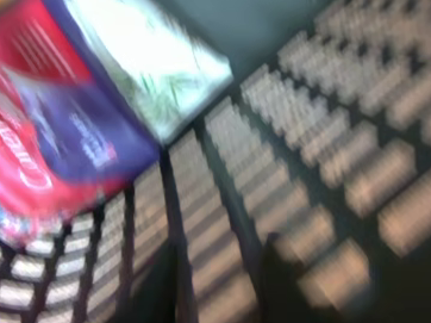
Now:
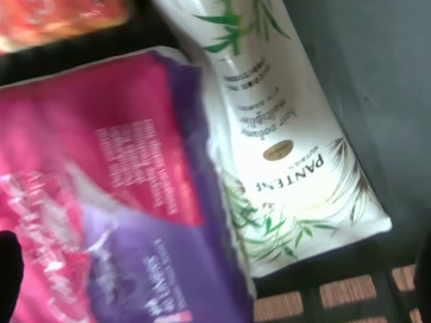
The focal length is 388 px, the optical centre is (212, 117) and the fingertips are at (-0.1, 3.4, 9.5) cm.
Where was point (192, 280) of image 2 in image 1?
[103, 122]
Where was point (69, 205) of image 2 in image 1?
[10, 94]
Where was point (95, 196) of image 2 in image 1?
[24, 82]
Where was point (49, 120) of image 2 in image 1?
out of view
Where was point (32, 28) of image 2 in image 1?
out of view
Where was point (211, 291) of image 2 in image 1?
[119, 127]
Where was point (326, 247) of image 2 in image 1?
[198, 101]
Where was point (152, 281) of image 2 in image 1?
[80, 132]
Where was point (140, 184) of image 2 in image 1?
[48, 66]
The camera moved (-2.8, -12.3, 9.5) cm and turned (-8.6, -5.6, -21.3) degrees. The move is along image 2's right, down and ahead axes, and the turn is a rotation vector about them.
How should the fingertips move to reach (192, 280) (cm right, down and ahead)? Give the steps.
In image 1: (103, 122)
Lens distortion: small
With the camera's turn undone = (103, 122) rotated by (8.6, 5.6, 21.3) degrees = (157, 32)
Disparity in y = 32 − 280 = -248 px
Pixels from centre = 32 − 117 = -85 px
Depth = (focal length × move down − pixels from centre × move ahead) ÷ disparity = (388 × (-12.3) − (-85) × 9.5) ÷ (-248) = (-4772.4 − (-807.5)) ÷ (-248) = -3964.9 ÷ (-248) = 16.0 cm
Right of the camera = (x − centre x) × depth ÷ focal length = (192 − 212) × 16.0 ÷ 388 = -0.8 cm
Down from the camera = (y − centre y) × depth ÷ focal length = (280 − 117) × 16.0 ÷ 388 = 6.7 cm
Offset = (right, down, depth) − fingertips = (-0.8, 6.7, 16.0) − (-0.1, 3.4, 9.5) = (-0.7, 3.3, 6.5) cm
Between the fingers? no
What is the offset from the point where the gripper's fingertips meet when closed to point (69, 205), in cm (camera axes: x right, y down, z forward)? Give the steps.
In image 1: (10, 94)
Lens distortion: small
With the camera's turn undone = (10, 94) rotated by (8.6, 5.6, 21.3) degrees = (82, -27)
Disparity in y = -27 − 205 = -232 px
Pixels from centre = -27 − 117 = -144 px
Depth = (focal length × move down − pixels from centre × move ahead) ÷ disparity = (388 × (-12.3) − (-144) × 9.5) ÷ (-232) = (-4772.4 − (-1368)) ÷ (-232) = -3404.4 ÷ (-232) = 14.7 cm
Right of the camera = (x − centre x) × depth ÷ focal length = (69 − 212) × 14.7 ÷ 388 = -5.4 cm
Down from the camera = (y − centre y) × depth ÷ focal length = (205 − 117) × 14.7 ÷ 388 = 3.3 cm
Offset = (right, down, depth) − fingertips = (-5.4, 3.3, 14.7) − (-0.1, 3.4, 9.5) = (-5.3, -0.1, 5.2) cm
Between the fingers? no
